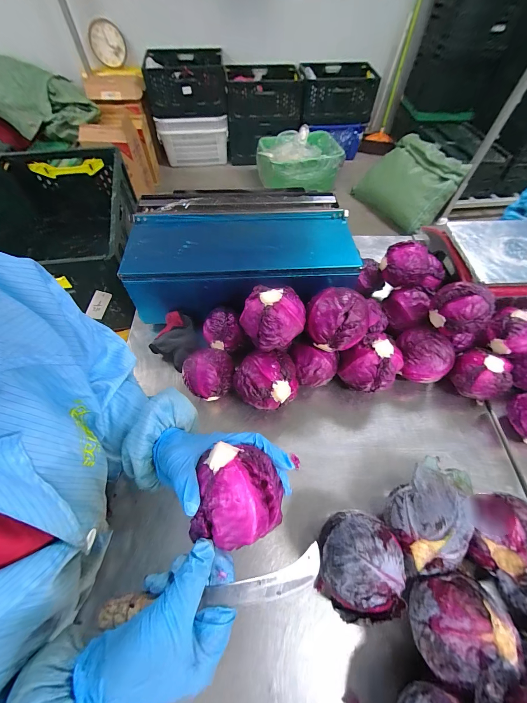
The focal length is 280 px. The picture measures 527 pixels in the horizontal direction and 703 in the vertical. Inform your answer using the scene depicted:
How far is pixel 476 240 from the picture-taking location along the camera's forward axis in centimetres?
70.1

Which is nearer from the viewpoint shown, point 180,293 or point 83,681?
point 83,681

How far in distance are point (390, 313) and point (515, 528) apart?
433 millimetres

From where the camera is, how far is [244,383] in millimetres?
513

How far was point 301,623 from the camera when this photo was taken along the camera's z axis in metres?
0.43

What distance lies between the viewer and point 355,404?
60.9 centimetres

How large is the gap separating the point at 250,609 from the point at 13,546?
1.237 ft

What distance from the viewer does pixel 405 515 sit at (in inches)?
16.45

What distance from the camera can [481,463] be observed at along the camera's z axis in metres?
0.54

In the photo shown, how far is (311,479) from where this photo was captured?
533mm

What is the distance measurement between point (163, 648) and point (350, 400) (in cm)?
50.3

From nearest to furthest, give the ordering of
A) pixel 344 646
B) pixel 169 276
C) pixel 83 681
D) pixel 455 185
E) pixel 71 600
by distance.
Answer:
pixel 83 681 → pixel 71 600 → pixel 344 646 → pixel 169 276 → pixel 455 185

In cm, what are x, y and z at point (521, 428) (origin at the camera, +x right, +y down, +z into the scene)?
(48.3, 14.4, 52.1)

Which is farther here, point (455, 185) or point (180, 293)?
point (455, 185)

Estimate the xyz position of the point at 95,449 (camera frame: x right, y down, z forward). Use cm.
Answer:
(-18.6, 10.8, 30.9)

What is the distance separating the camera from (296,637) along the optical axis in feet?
1.38

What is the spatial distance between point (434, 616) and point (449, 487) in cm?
16.5

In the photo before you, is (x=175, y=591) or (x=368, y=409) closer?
(x=175, y=591)

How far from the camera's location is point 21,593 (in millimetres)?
211

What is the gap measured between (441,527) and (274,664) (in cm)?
31.3

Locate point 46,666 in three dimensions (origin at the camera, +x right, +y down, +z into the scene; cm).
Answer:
(-16.4, 23.9, 21.1)

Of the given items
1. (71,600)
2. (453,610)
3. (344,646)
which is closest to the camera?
(71,600)

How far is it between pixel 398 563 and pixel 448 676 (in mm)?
124
